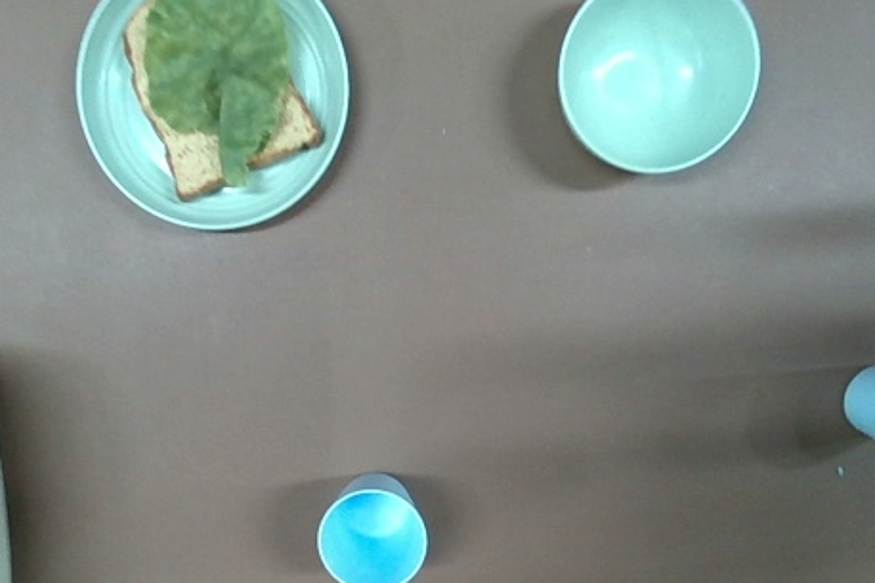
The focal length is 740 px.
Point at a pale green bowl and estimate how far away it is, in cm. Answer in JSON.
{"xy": [660, 56], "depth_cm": 53.1}
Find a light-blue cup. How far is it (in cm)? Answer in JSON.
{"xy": [371, 534], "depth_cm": 58.7}
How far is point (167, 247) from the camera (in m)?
0.576
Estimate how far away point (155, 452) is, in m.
0.603
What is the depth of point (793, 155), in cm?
55.4
